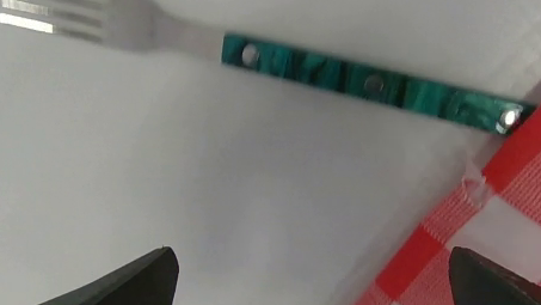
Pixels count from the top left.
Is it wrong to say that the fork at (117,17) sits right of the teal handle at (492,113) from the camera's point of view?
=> Yes
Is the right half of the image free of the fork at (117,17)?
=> Yes
